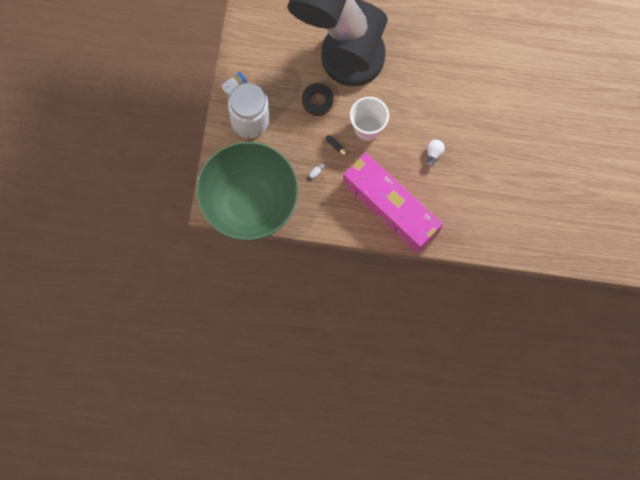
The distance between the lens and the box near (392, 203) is 9.0 ft.
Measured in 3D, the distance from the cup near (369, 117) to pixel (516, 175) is 1.0 ft.
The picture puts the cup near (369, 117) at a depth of 9.3 ft.
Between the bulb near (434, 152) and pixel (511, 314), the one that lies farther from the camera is pixel (511, 314).
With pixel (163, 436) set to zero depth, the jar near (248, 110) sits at -2.0 ft.
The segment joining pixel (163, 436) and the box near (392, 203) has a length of 3.0 ft.
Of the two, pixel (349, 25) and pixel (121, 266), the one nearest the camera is pixel (349, 25).
